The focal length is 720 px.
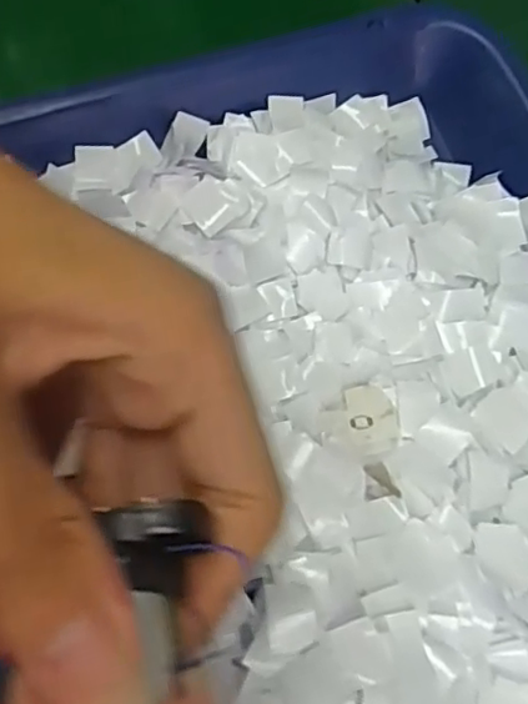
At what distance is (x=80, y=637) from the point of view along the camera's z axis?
117mm

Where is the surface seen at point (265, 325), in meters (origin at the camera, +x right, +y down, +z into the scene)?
(0.000, -0.011, 0.270)

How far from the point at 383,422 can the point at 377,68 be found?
15.0 centimetres

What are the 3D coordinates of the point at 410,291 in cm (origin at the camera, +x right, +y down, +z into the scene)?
(5.5, -2.4, 28.1)

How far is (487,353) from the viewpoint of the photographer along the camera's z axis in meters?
0.28

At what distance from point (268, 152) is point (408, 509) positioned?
14.2 centimetres

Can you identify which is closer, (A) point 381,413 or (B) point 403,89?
(A) point 381,413

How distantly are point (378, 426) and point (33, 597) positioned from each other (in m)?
0.17

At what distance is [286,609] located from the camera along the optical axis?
24.1cm

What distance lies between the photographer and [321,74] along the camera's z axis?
0.29 m

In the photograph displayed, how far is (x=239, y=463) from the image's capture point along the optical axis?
14.3 centimetres

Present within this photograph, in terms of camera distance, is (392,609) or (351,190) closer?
(392,609)

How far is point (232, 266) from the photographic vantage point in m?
0.27

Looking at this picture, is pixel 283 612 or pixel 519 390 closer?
pixel 283 612

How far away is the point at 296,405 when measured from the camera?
26.5 centimetres

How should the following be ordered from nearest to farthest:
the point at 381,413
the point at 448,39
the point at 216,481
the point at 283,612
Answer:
the point at 216,481 < the point at 283,612 < the point at 381,413 < the point at 448,39

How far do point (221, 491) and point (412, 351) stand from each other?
0.15 meters

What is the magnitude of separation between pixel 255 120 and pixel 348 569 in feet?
0.56

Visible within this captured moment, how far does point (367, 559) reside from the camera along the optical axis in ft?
0.82

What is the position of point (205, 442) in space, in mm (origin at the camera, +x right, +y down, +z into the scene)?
(-12, 17, 141)

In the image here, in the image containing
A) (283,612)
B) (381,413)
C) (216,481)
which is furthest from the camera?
(381,413)

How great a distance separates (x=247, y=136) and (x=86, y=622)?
0.21 metres

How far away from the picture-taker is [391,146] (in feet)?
1.00
